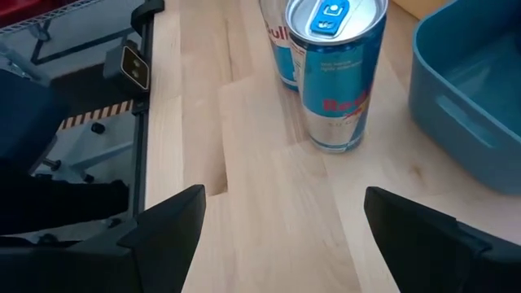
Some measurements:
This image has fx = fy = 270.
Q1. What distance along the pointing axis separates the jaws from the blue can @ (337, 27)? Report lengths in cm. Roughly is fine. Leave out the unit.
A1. 5

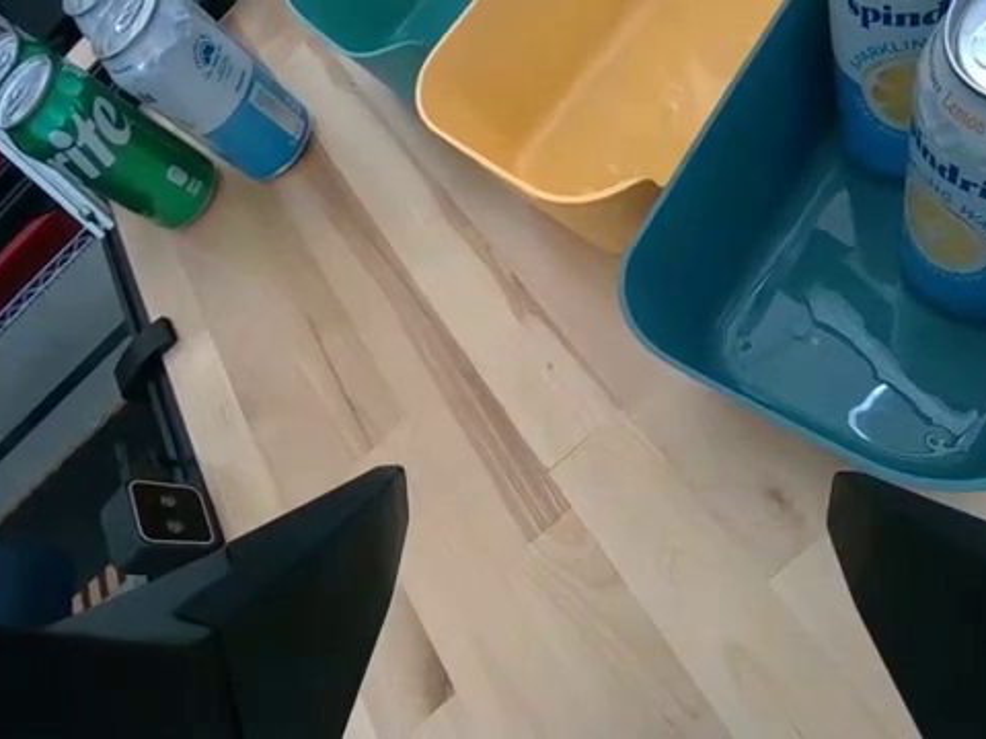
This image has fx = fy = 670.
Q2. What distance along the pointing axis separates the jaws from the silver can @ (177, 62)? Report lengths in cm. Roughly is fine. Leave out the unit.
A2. 33

